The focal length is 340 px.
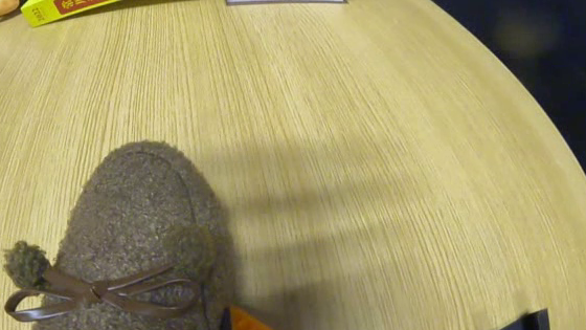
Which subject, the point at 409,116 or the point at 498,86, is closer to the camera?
the point at 409,116

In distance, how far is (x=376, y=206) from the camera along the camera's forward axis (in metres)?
0.23

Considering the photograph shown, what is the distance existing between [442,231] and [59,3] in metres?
0.49

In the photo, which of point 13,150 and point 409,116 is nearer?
point 13,150

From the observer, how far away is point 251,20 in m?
0.35

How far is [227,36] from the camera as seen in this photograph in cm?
32.5

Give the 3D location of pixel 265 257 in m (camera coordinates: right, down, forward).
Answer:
(-0.015, 0.062, 0.195)

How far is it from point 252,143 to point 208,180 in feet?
0.15

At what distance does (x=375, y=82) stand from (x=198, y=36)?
18.3cm

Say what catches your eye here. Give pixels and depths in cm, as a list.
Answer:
- wooden table [367,128]: 27.2 cm

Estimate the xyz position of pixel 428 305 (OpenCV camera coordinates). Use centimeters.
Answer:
(9.0, 9.7, 18.7)

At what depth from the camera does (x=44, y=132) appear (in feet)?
0.75

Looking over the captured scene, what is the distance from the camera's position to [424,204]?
235mm

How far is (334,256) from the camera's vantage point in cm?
20.1

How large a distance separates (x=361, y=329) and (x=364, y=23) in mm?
358

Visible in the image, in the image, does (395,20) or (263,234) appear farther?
(395,20)

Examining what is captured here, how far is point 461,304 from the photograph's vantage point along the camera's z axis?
0.622 feet

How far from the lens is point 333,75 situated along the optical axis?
12.07 inches
